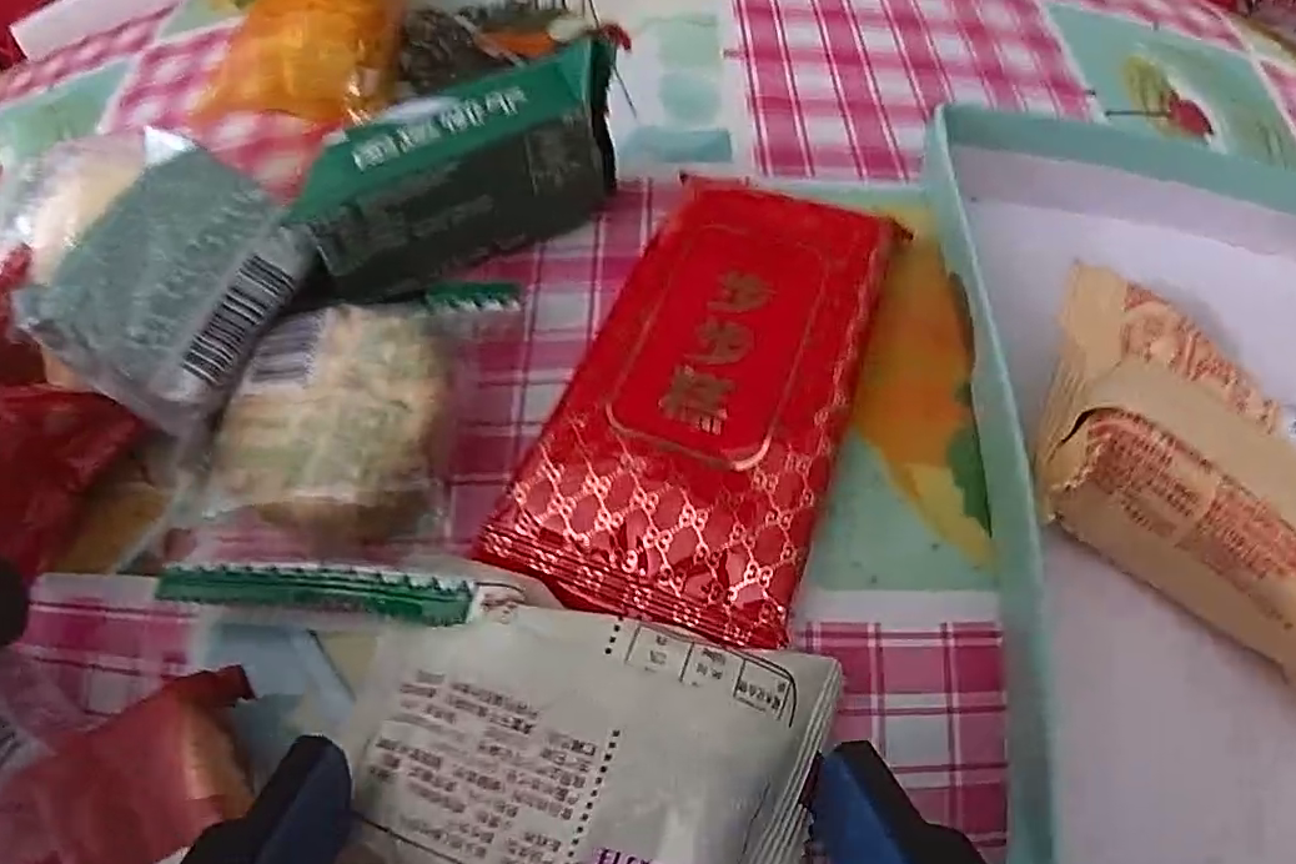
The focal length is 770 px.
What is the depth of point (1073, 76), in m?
0.191
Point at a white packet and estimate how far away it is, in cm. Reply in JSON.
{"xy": [562, 709], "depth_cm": 11.7}
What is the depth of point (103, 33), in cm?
27.1
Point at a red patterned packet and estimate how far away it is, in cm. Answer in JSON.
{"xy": [713, 408], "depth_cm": 14.5}
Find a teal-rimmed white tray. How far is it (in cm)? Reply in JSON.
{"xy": [974, 260], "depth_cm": 13.0}
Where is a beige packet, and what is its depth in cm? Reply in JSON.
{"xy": [1210, 483], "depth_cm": 9.5}
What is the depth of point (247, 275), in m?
0.159
